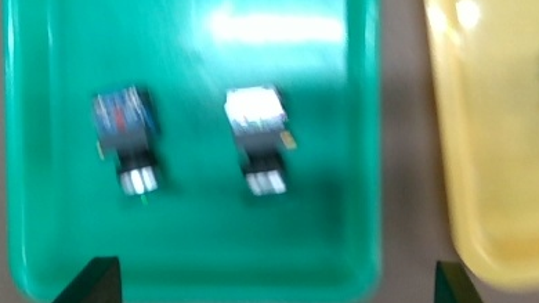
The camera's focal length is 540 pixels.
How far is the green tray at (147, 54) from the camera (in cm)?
36.1
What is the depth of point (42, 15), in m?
0.374
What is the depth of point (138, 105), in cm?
36.3
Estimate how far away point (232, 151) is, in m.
0.382
